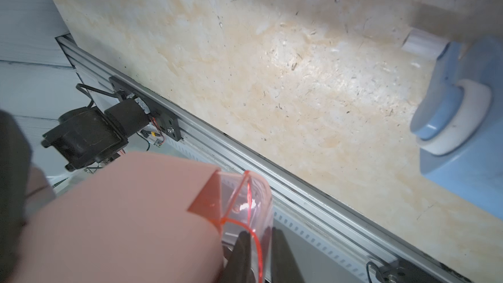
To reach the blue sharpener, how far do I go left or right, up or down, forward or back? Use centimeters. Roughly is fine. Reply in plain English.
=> You'd move 9 centimetres to the right, 5 centimetres up and 1 centimetre forward.
